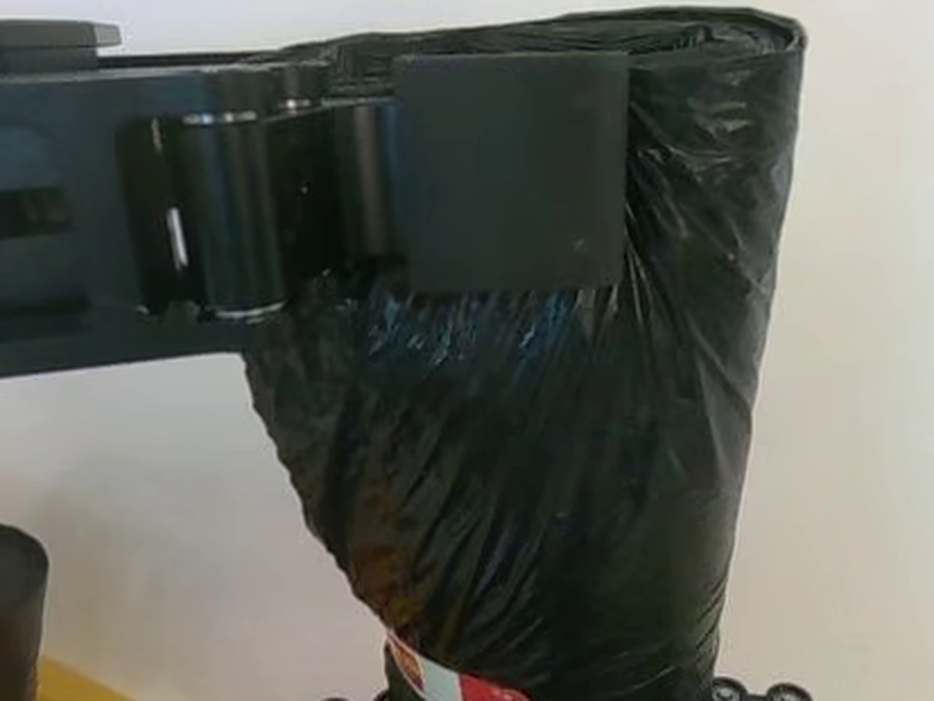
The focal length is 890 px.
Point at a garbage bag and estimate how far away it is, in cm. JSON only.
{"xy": [519, 466], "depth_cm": 8.6}
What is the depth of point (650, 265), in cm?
8.0
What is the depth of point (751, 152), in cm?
7.9
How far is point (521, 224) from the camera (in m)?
0.07
